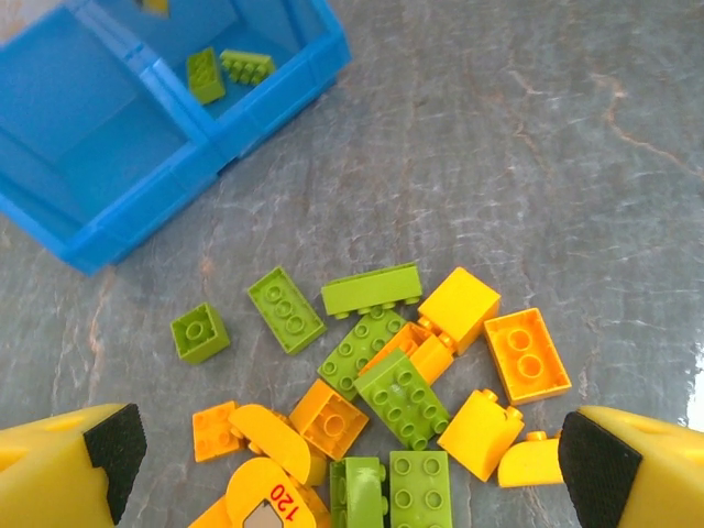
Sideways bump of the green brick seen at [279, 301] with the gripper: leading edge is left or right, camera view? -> left
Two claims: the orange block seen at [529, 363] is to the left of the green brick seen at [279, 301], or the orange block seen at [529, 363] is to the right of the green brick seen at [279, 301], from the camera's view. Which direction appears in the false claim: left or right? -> left
